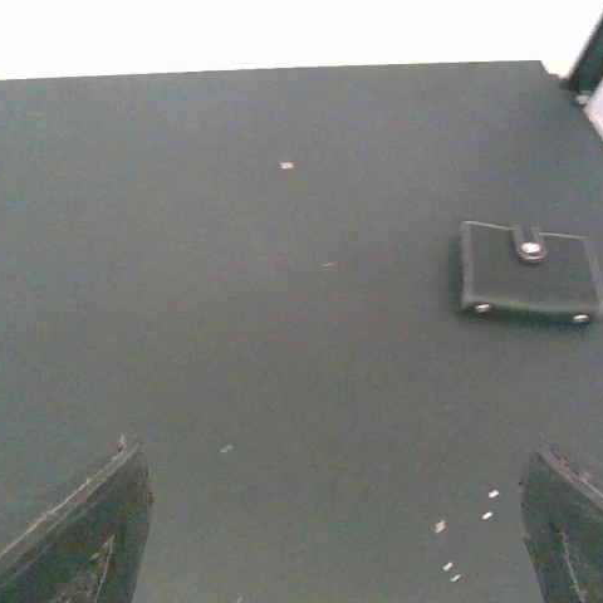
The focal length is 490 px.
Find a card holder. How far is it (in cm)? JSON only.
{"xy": [532, 273], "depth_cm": 38.4}
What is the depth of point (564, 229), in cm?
43.3
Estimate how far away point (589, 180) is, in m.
0.470
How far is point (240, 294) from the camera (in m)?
0.369
